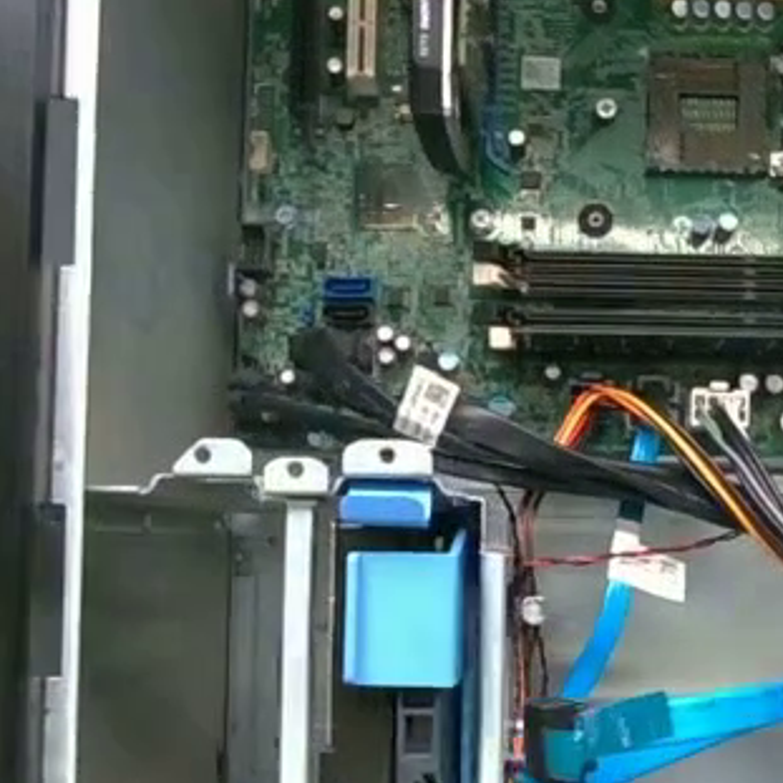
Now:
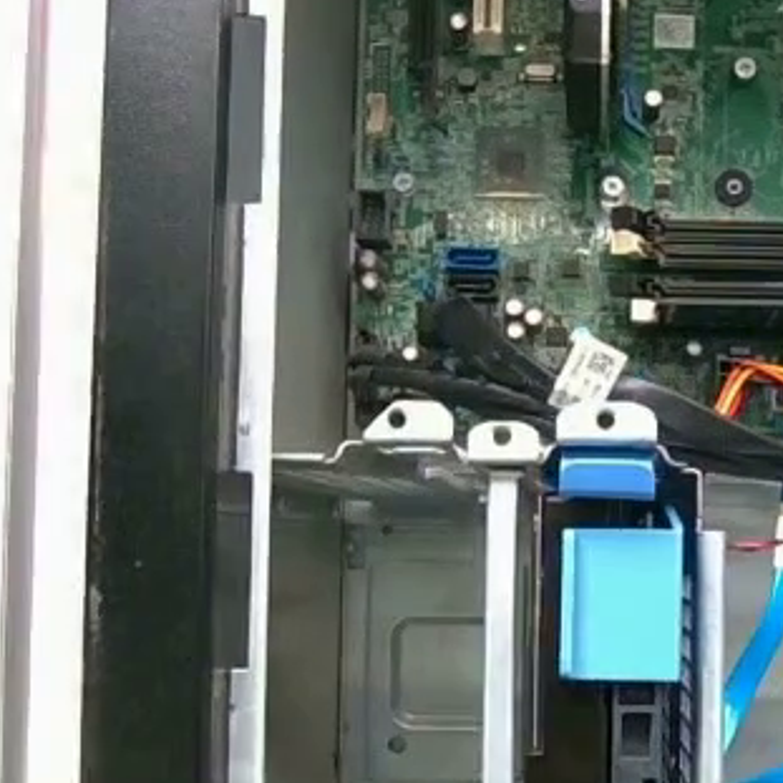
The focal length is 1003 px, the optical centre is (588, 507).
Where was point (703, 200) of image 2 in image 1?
[567, 232]
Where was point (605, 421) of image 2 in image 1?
[387, 456]
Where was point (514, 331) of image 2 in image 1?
[385, 355]
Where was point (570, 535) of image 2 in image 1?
[354, 557]
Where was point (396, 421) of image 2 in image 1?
[202, 457]
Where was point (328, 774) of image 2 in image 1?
[210, 768]
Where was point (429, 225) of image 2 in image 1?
[309, 255]
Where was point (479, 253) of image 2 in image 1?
[355, 282]
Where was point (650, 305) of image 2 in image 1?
[507, 333]
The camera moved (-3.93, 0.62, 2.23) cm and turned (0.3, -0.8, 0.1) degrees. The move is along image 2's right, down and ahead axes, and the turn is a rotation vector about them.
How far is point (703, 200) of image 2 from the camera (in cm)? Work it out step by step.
Match in image 1: (567, 232)
Lens distortion: small
Without the rotation = (567, 232) rotated by (-0.3, 0.8, -0.1) degrees = (581, 238)
Shift in x = 581 - 703 = -122 px
Pixels from centre = 581 - 588 = -7 px
Depth = (focal length × move right - pixels from centre × move ahead) / shift = (1003 × (-3.93) - (-7) × 2.23) / (-122) = (-3941.79 - (-15.61)) / (-122) = -3926.18 / (-122) = 32.2 cm
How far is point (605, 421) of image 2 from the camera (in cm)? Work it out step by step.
Match in image 1: (387, 456)
Lens distortion: small
Without the rotation = (387, 456) rotated by (-0.3, 0.8, -0.1) degrees = (401, 462)
Shift in x = 401 - 605 = -204 px
Pixels from centre = 401 - 588 = -187 px
Depth = (focal length × move right - pixels from centre × move ahead) / shift = (1003 × (-3.93) - (-187) × 2.23) / (-204) = (-3941.79 - (-417.01)) / (-204) = -3524.78 / (-204) = 17.3 cm
